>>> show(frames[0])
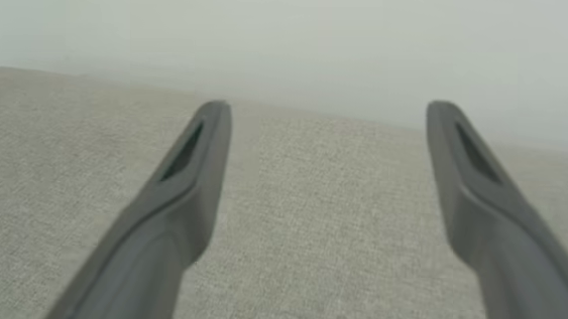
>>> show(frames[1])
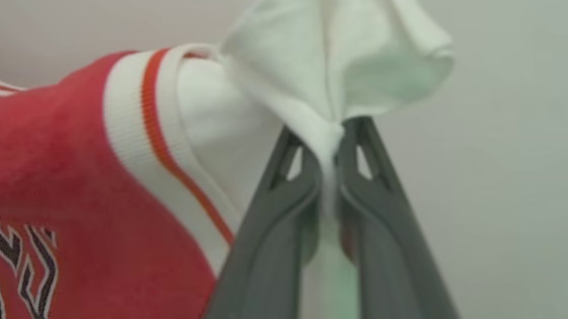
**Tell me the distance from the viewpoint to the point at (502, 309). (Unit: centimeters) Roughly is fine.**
27 cm.

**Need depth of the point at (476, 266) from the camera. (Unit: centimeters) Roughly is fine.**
26 cm.

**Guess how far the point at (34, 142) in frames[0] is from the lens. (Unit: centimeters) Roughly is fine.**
42 cm.

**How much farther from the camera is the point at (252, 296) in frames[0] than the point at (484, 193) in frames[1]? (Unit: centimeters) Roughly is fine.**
4 cm.

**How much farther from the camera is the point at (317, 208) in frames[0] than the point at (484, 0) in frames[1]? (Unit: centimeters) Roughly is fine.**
14 cm.

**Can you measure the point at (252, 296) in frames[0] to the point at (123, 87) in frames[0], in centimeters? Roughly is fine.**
33 cm.

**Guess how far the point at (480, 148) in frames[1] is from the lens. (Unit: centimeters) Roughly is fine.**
23 cm.

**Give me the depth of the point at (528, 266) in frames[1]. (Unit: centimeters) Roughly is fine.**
25 cm.

